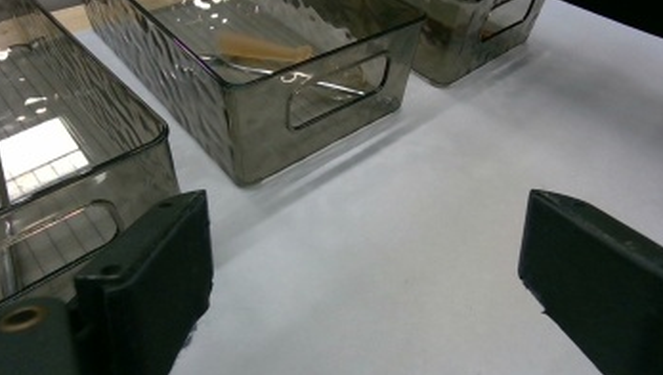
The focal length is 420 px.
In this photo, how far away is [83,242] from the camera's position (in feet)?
0.730

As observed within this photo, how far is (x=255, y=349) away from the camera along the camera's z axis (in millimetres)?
194

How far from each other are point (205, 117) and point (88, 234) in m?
0.091

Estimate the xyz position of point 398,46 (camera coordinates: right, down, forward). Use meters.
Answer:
(0.044, -0.092, 0.271)

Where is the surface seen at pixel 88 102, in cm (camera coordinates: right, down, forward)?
(-15.7, -5.5, 26.7)

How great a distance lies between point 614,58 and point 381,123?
285 mm

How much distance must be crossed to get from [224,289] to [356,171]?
0.377 feet

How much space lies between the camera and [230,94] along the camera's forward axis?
8.15 inches

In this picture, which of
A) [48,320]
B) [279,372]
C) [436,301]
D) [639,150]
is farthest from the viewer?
[639,150]

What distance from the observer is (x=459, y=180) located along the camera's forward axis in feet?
0.916

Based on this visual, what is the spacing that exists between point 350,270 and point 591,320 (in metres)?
0.156

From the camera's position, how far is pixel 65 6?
418mm

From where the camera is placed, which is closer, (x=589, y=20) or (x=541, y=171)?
(x=541, y=171)

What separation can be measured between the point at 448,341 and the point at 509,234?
8.4 centimetres

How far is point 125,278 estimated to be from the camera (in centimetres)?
6.2

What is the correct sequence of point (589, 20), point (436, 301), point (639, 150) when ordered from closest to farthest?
point (436, 301)
point (639, 150)
point (589, 20)

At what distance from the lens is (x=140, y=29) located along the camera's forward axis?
0.267 metres

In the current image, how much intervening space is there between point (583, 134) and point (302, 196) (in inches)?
9.14

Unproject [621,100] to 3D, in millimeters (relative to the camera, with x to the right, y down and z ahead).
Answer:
(259, -78, 365)

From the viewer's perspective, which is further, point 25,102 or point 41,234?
point 25,102

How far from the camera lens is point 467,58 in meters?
0.345

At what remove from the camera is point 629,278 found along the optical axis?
0.222 feet

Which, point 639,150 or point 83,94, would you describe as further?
point 639,150
